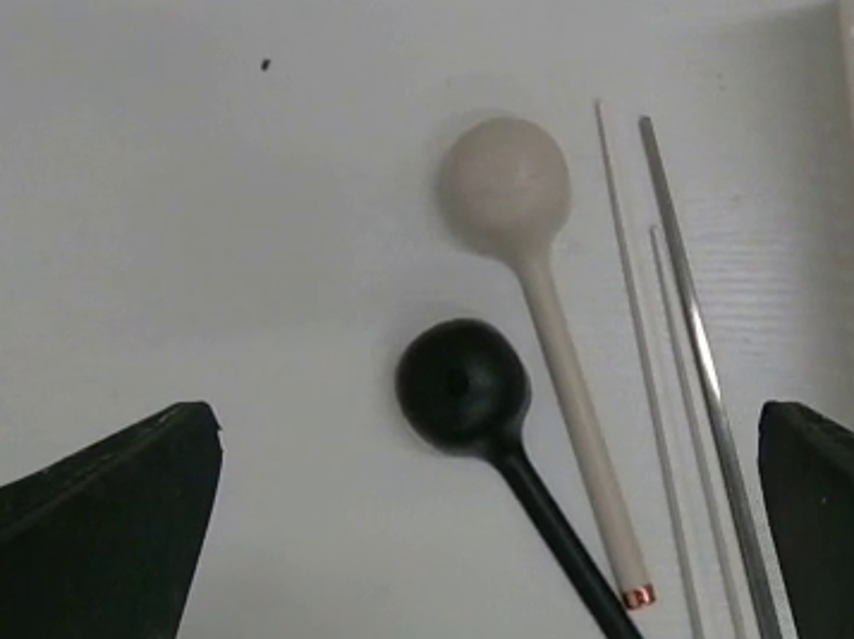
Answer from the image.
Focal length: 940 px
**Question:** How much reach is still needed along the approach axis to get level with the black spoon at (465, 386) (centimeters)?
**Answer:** About 9.8 centimeters.

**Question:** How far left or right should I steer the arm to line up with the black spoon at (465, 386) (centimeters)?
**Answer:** Roughly 1.1 centimeters to the left.

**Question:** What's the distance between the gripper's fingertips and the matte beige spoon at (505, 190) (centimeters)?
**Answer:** roughly 18.0 centimeters

